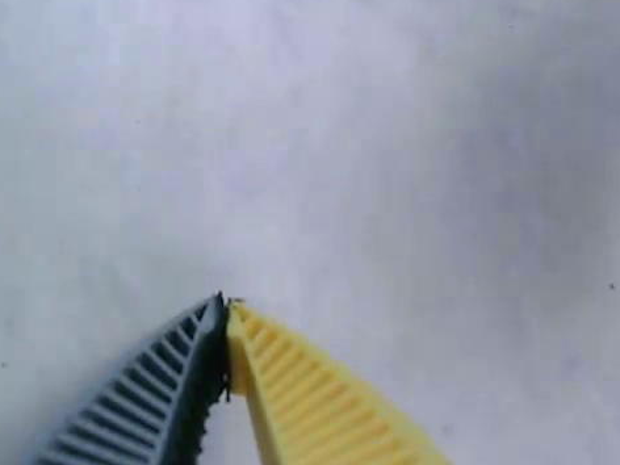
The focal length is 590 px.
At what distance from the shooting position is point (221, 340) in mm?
122

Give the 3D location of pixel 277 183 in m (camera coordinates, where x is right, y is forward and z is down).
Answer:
(-0.008, 0.152, -0.013)

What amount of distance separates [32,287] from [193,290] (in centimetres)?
4.0

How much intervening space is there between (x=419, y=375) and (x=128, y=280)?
7.5 cm

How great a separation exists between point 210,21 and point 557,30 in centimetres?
9.2

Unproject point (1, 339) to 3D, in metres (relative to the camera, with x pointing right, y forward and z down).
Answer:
(-0.075, 0.142, 0.026)

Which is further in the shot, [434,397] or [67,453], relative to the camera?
[434,397]

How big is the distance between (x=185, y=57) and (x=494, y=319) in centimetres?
10.4

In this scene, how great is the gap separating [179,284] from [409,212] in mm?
61

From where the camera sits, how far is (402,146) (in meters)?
0.155

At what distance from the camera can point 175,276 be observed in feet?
0.480

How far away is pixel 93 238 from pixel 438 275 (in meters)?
0.087

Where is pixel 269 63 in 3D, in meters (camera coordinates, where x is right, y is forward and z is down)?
(-0.011, 0.157, -0.045)

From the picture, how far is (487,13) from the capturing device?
162 millimetres

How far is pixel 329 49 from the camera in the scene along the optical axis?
0.519ft

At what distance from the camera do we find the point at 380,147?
154 mm

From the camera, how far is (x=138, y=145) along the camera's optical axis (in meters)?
0.152

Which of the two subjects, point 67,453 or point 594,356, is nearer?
point 67,453

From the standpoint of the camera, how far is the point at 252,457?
0.140 metres

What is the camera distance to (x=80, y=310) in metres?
0.144

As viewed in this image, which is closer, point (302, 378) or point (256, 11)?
point (302, 378)
